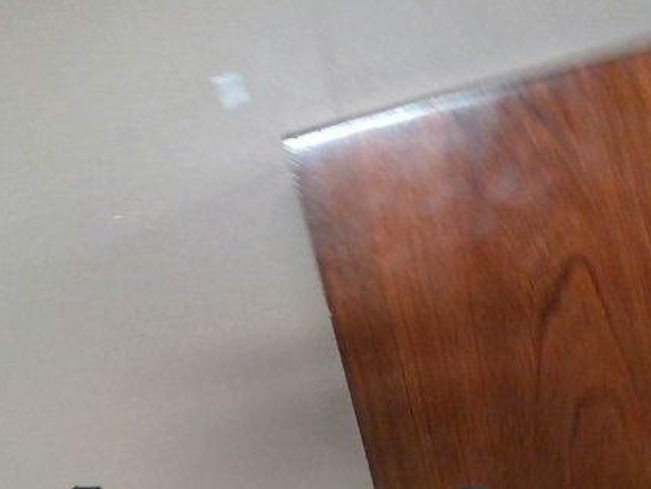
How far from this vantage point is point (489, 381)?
381 millimetres

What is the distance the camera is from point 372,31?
562 millimetres

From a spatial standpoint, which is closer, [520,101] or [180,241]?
[520,101]

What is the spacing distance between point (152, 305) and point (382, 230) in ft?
1.026

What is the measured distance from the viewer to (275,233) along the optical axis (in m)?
0.586

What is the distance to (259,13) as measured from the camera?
0.565 m

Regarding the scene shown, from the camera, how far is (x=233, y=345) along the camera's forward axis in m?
0.598

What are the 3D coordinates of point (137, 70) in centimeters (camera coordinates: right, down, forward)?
(-17.9, -16.4, 57.5)

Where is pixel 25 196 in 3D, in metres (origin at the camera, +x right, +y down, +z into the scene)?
(-0.297, -0.047, 0.593)

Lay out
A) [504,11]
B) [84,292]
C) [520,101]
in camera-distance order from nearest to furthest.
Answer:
[520,101]
[504,11]
[84,292]

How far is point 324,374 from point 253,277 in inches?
4.77

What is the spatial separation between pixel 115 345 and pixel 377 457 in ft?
1.081

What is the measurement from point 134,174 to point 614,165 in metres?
0.423

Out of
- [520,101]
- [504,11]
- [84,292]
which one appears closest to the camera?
[520,101]

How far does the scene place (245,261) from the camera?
1.935 ft

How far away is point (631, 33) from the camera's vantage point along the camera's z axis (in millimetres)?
553

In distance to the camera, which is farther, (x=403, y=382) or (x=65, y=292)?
(x=65, y=292)

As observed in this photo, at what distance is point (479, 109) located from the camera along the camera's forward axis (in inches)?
14.40

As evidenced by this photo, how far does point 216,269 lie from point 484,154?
12.32 inches

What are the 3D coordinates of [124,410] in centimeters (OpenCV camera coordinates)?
(-20.8, 17.2, 61.0)

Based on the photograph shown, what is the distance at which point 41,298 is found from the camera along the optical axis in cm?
60.3

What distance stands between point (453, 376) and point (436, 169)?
0.429 feet
